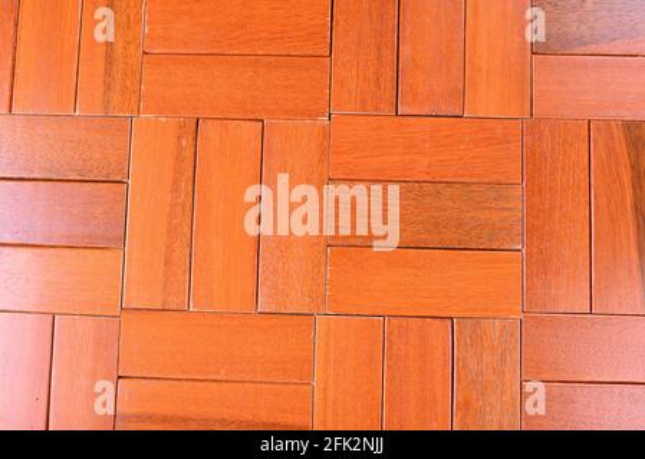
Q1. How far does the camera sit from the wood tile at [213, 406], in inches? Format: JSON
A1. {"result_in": 33.9}

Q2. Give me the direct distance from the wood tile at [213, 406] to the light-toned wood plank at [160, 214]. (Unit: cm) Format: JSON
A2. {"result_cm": 22.0}

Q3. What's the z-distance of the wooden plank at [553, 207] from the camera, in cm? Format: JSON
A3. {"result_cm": 86.8}

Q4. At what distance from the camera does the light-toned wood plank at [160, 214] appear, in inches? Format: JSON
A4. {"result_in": 34.5}

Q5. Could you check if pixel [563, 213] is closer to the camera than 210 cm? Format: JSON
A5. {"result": true}

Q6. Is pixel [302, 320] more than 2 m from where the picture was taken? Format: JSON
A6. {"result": false}

